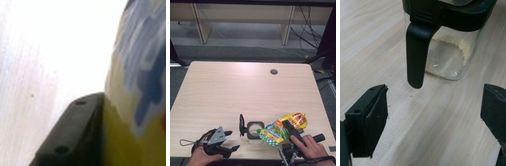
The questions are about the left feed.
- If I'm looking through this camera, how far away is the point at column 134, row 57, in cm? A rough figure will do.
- Estimated at 8 cm.
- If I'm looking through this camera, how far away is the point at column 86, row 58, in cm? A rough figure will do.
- Estimated at 25 cm.
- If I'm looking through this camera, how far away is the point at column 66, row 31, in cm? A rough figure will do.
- Estimated at 23 cm.
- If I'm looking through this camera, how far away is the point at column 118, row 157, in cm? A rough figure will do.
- Estimated at 8 cm.
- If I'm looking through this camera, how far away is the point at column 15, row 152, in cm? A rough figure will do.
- Estimated at 22 cm.
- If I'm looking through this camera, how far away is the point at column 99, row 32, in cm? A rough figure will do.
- Estimated at 26 cm.
